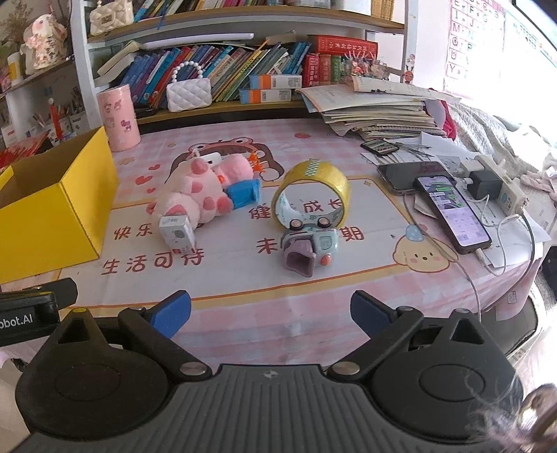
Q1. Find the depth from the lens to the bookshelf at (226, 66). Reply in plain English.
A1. The z-distance from the camera to the bookshelf at (226, 66) is 0.640 metres.

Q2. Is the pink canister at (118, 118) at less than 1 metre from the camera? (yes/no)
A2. Yes

